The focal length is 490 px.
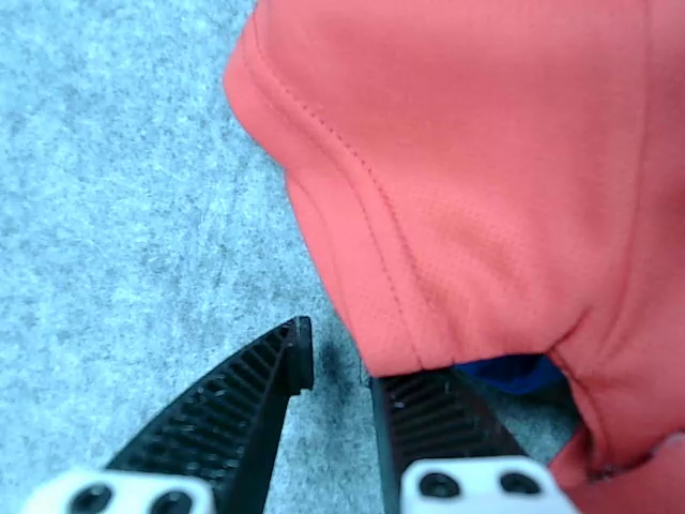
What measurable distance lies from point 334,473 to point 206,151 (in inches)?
3.80

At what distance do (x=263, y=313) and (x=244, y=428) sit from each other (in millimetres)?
51

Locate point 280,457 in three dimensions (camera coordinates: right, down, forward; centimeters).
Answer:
(-1.3, 5.6, 13.4)

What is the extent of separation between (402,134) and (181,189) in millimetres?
82

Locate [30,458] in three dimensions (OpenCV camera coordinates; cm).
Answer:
(-9.1, 6.3, 14.8)

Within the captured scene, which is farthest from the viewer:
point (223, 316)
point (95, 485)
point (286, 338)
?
point (223, 316)

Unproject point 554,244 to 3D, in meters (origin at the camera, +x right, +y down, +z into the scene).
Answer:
(0.035, -0.001, 0.077)

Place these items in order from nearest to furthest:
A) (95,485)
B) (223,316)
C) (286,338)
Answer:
1. (95,485)
2. (286,338)
3. (223,316)

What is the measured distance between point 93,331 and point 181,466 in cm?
8.1

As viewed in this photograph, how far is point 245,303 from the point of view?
13.7 cm

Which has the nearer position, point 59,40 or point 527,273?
point 527,273

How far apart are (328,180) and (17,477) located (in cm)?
13.7

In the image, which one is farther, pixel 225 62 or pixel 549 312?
pixel 225 62

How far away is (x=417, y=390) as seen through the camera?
9.2 cm

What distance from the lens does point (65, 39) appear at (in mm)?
152

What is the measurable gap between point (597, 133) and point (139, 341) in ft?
0.415

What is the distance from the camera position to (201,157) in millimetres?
142

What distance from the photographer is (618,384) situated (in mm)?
80

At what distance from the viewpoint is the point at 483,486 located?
0.068 metres

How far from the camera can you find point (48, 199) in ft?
0.491

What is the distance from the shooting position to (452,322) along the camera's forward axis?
0.084 meters

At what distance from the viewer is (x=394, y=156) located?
8.5 centimetres

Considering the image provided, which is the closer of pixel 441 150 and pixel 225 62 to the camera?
pixel 441 150
